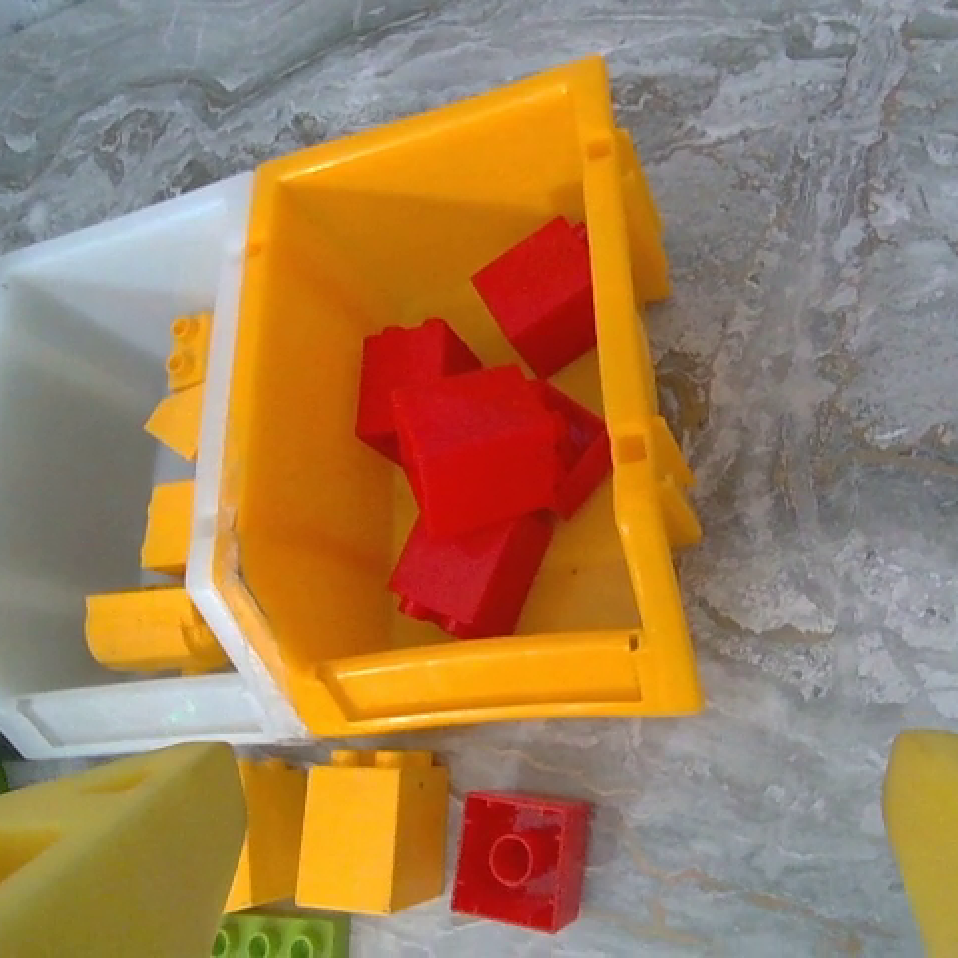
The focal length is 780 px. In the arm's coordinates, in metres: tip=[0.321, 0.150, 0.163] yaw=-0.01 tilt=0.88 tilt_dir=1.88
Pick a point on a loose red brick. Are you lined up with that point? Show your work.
Loose red brick: at (517, 859)
Where the gripper would land if lowered vertically: (751, 779)
Error right in the picture: about -0.064 m
Error up in the picture: about -0.020 m
Picture right, in the arm's axes = (cos(yaw), sin(yaw)) = (cos(-0.01), sin(-0.01)) = (1.000, -0.010)
Picture up, in the arm's axes = (-sin(yaw), cos(yaw)) = (0.010, 1.000)
Move = error right * picture right + error up * picture up = -0.064 * (1.000, -0.010) + (-0.020) * (0.010, 1.000) = (-0.064, -0.019) m
New position = tip + move = (0.321, 0.150) + (-0.064, -0.019) = (0.257, 0.131) m
Length of the move = sqrt((-0.064)^2 + (-0.019)^2) = 0.067 m
Lined up (within 0.02 m)? 0.067 >= 0.02, so no
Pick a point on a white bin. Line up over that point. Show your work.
White bin: at (52, 460)
Where the gripper would land if lowered vertically: (751, 779)
Error right in the picture: about -0.236 m
Error up in the picture: about 0.117 m
Picture right, in the arm's axes = (cos(yaw), sin(yaw)) = (cos(-0.01), sin(-0.01)) = (1.000, -0.010)
Picture up, in the arm's axes = (-sin(yaw), cos(yaw)) = (0.010, 1.000)
Move = error right * picture right + error up * picture up = -0.236 * (1.000, -0.010) + 0.117 * (0.010, 1.000) = (-0.235, 0.119) m
New position = tip + move = (0.321, 0.150) + (-0.235, 0.119) = (0.086, 0.269) m
Length of the move = sqrt((-0.235)^2 + 0.119^2) = 0.263 m
Lined up before moving (within 0.02 m)? 0.263 >= 0.02, so no
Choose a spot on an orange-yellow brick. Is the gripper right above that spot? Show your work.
Orange-yellow brick: at (374, 829)
Where the gripper would land if lowered vertically: (751, 779)
Error right in the picture: about -0.102 m
Error up in the picture: about -0.011 m
Picture right, in the arm's axes = (cos(yaw), sin(yaw)) = (cos(-0.01), sin(-0.01)) = (1.000, -0.010)
Picture up, in the arm's axes = (-sin(yaw), cos(yaw)) = (0.010, 1.000)
Move = error right * picture right + error up * picture up = -0.102 * (1.000, -0.010) + (-0.011) * (0.010, 1.000) = (-0.102, -0.010) m
New position = tip + move = (0.321, 0.150) + (-0.102, -0.010) = (0.219, 0.140) m
Length of the move = sqrt((-0.102)^2 + (-0.010)^2) = 0.102 m
Lined up (within 0.02 m)? 0.102 >= 0.02, so no
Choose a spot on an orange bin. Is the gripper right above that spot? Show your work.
Orange bin: at (493, 681)
Where the gripper would land if lowered vertically: (751, 779)
Error right in the picture: about -0.060 m
Error up in the picture: about 0.026 m
Picture right, in the arm's axes = (cos(yaw), sin(yaw)) = (cos(-0.01), sin(-0.01)) = (1.000, -0.010)
Picture up, in the arm's axes = (-sin(yaw), cos(yaw)) = (0.010, 1.000)
Move = error right * picture right + error up * picture up = -0.060 * (1.000, -0.010) + 0.026 * (0.010, 1.000) = (-0.060, 0.027) m
New position = tip + move = (0.321, 0.150) + (-0.060, 0.027) = (0.261, 0.177) m
Length of the move = sqrt((-0.060)^2 + 0.027^2) = 0.066 m
Lined up (within 0.02 m)? 0.066 >= 0.02, so no
